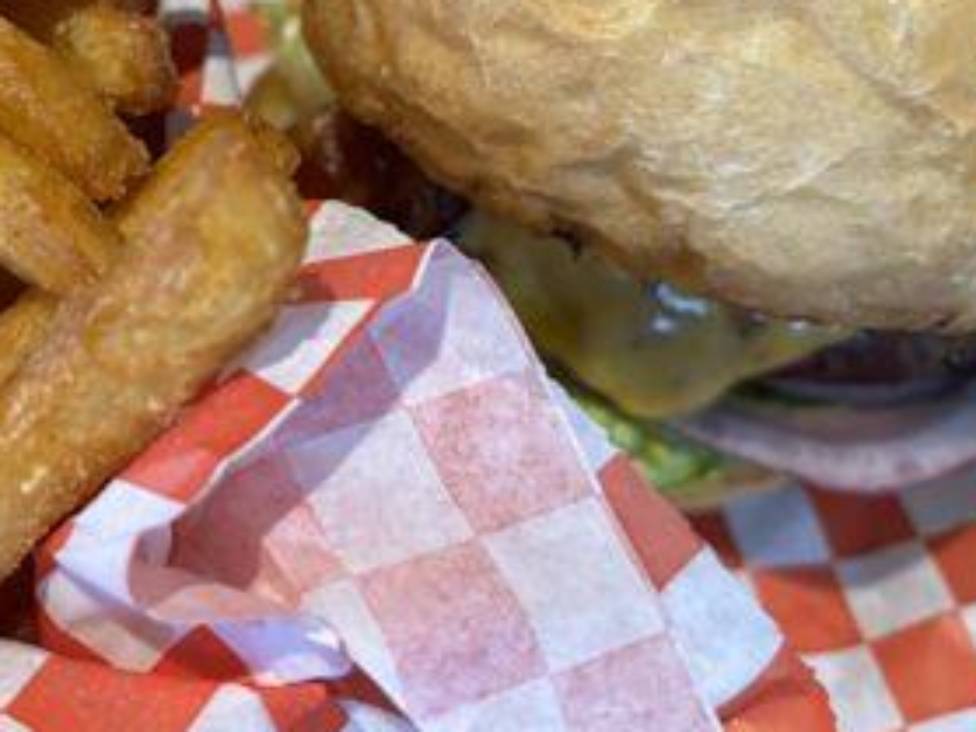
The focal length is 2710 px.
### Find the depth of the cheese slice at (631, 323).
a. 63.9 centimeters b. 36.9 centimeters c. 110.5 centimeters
b

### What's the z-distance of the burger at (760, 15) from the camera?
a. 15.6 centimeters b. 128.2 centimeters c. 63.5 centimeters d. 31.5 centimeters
d

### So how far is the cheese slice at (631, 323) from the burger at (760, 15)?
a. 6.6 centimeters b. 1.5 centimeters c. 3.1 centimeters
a

